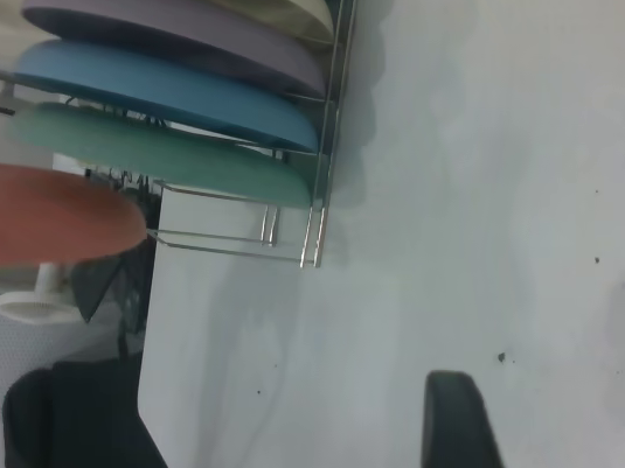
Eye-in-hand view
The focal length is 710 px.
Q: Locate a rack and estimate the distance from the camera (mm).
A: [314, 210], 491 mm
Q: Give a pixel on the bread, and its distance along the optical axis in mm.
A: Not found
